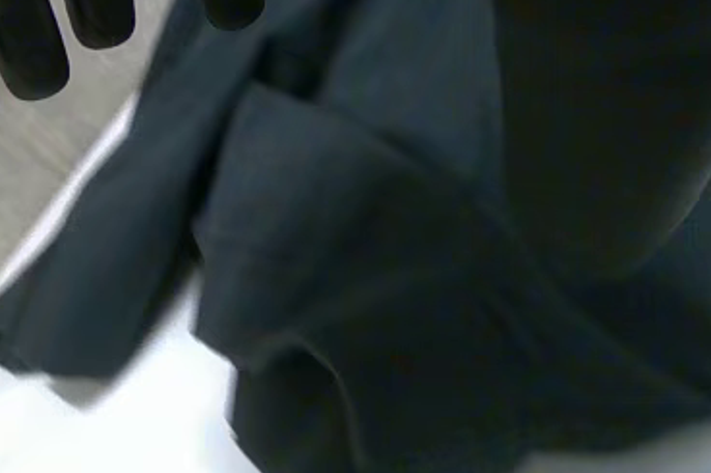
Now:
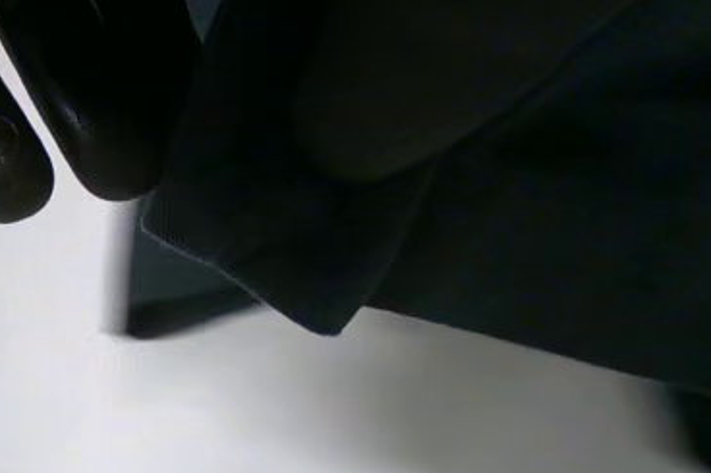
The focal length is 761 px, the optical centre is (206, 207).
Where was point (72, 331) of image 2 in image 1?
[158, 362]
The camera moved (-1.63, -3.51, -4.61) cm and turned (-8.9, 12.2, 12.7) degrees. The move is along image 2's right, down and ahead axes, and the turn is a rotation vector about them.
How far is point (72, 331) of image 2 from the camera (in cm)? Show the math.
In image 1: (158, 362)
Lens distortion: small
Without the rotation = (158, 362) rotated by (8.9, -12.2, -12.7) degrees = (18, 270)
Shift in y = 270 - 331 = -61 px
Pixels from centre = 270 - 207 = 63 px
Depth = (focal length * move down - pixels from centre * move ahead) / shift = (761 * (-3.51) - 63 * (-4.61)) / (-61) = (-2671.11 - (-290.43)) / (-61) = -2380.68 / (-61) = 39.0 cm
